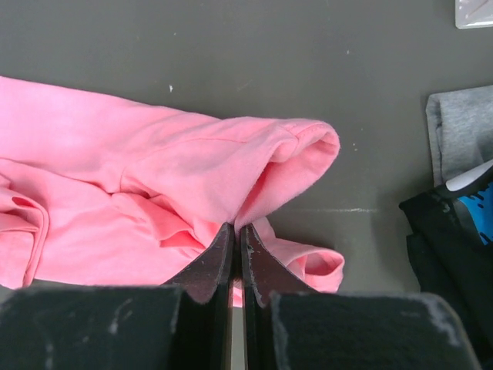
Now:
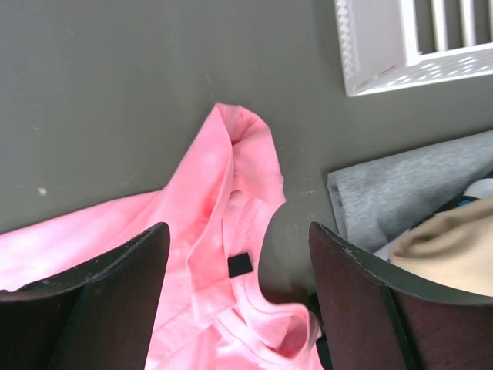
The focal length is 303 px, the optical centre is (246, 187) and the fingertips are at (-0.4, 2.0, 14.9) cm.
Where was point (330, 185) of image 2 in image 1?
[429, 108]
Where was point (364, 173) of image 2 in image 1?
[467, 96]
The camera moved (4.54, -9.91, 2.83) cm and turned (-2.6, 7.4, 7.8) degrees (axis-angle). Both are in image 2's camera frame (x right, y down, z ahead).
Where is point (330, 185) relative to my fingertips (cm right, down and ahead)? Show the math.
Same point in image 1: (429, 108)
Lens distortion: small
Without the rotation = (429, 108) rotated by (2.6, -7.4, -7.8) degrees = (369, 78)
Parallax in y = 78 − 185 = -107 px
Pixels from centre = 78 − 187 = -109 px
Depth = (focal length × move down − pixels from centre × move ahead) ÷ parallax = (303 × (-9.91) − (-109) × 2.83) ÷ (-107) = (-3002.73 − (-308.47)) ÷ (-107) = -2694.26 ÷ (-107) = 25.2 cm
Right of the camera = (x − centre x) × depth ÷ focal length = (330 − 246) × 25.2 ÷ 303 = 7.0 cm
Down from the camera = (y − centre y) × depth ÷ focal length = (185 − 187) × 25.2 ÷ 303 = -0.2 cm
Offset = (right, down, depth) − fingertips = (7.0, -0.2, 25.2) − (-0.4, 2.0, 14.9) = (7.4, -2.2, 10.3) cm
Would closing now pinch that exact spot? no
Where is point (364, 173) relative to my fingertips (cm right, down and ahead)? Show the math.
Same point in image 1: (467, 96)
Lens distortion: small
Without the rotation = (467, 96) rotated by (2.6, -7.4, -7.8) degrees = (401, 64)
Parallax in y = 64 − 173 = -109 px
Pixels from centre = 64 − 187 = -123 px
Depth = (focal length × move down − pixels from centre × move ahead) ÷ parallax = (303 × (-9.91) − (-123) × 2.83) ÷ (-109) = (-3002.73 − (-348.09)) ÷ (-109) = -2654.64 ÷ (-109) = 24.4 cm
Right of the camera = (x − centre x) × depth ÷ focal length = (364 − 246) × 24.4 ÷ 303 = 9.5 cm
Down from the camera = (y − centre y) × depth ÷ focal length = (173 − 187) × 24.4 ÷ 303 = -1.1 cm
Offset = (right, down, depth) − fingertips = (9.5, -1.1, 24.4) − (-0.4, 2.0, 14.9) = (9.9, -3.1, 9.5) cm
Would closing now pinch that exact spot? no
